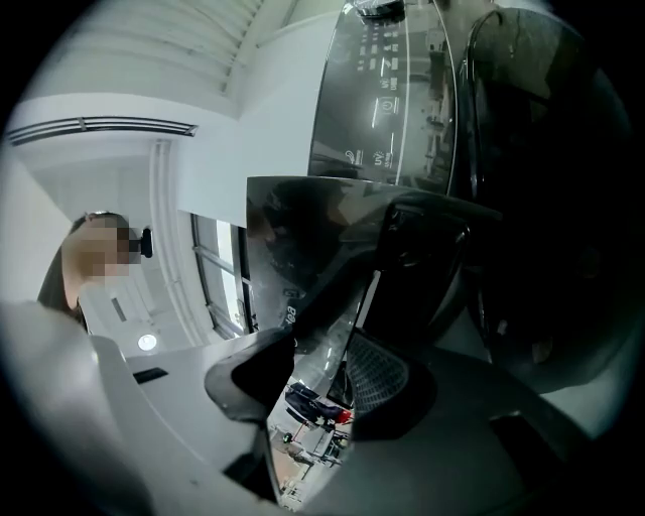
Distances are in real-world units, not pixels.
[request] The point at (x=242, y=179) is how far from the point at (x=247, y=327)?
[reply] 2.56 m or so.
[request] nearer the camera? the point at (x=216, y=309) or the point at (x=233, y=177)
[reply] The point at (x=233, y=177).
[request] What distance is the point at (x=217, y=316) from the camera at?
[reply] Maybe 3.38 m.
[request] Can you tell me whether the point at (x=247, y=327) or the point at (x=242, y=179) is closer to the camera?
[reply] The point at (x=242, y=179) is in front.
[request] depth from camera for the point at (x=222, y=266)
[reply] 2.45 m, roughly.
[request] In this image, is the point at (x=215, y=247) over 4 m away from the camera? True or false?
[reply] false
